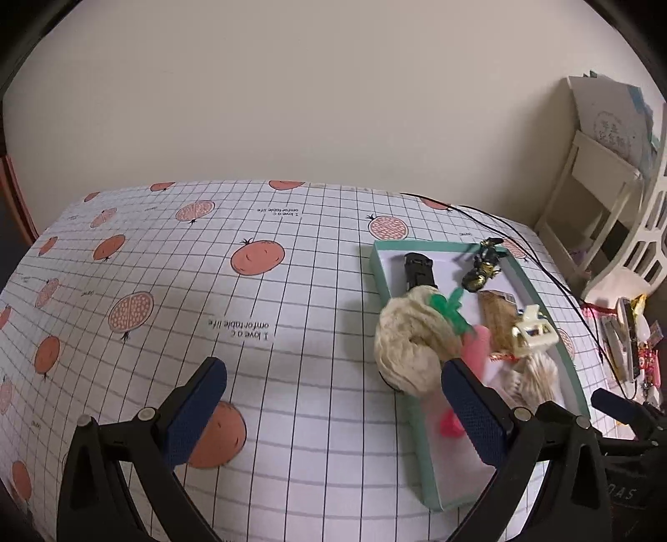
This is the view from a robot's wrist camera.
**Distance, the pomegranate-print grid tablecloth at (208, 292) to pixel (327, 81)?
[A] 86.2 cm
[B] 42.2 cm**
B

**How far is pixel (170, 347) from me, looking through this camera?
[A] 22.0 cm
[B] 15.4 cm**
A

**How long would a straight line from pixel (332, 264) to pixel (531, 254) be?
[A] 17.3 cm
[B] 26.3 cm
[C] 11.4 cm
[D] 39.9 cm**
D

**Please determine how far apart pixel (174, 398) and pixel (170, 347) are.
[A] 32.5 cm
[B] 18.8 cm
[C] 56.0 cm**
B

